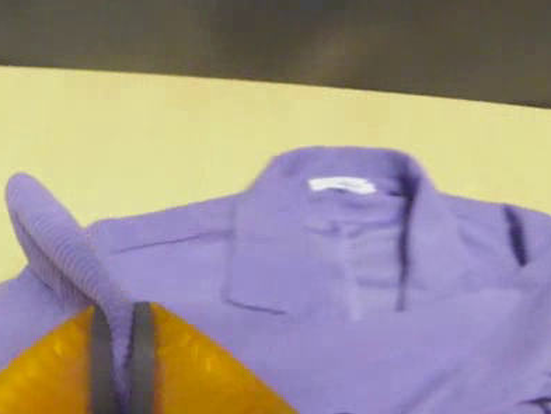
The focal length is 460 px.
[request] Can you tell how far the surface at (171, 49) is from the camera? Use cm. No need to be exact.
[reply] The camera is 42 centimeters from the surface at (171, 49).
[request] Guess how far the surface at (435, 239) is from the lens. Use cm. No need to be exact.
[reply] 29 centimeters or so.
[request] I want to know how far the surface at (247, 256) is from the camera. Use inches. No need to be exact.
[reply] Depth: 10 inches.
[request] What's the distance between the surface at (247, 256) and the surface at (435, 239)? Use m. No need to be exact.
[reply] About 0.13 meters, straight-line.
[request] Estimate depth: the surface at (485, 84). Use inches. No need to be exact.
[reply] The surface at (485, 84) sits about 19 inches away.
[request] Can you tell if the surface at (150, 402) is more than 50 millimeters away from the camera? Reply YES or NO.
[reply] YES
